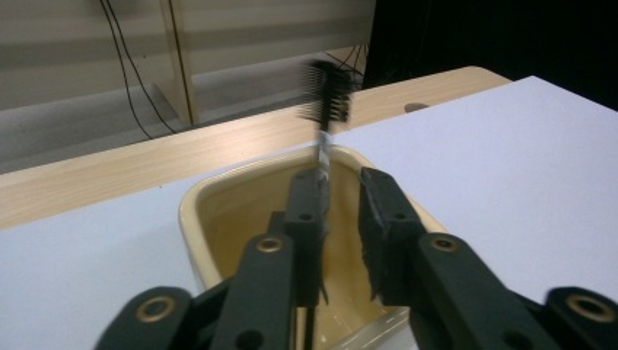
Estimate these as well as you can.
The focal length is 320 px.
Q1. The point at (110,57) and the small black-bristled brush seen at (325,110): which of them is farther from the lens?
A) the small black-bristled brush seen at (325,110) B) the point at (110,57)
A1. B

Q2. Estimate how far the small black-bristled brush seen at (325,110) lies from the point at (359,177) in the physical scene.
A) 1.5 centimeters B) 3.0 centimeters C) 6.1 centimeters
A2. B

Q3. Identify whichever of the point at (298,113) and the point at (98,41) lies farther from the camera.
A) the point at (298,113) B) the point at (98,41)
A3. B

